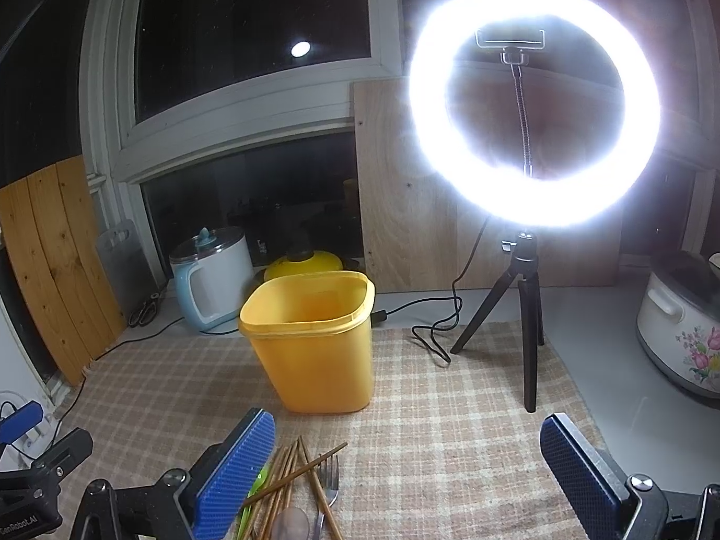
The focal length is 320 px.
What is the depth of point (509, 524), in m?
0.25
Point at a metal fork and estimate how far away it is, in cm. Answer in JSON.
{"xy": [328, 471], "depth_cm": 30.9}
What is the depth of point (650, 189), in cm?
60.4
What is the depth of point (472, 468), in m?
0.31
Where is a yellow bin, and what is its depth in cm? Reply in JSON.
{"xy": [304, 325], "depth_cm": 29.5}
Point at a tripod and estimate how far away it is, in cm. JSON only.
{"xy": [522, 252], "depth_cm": 33.5}
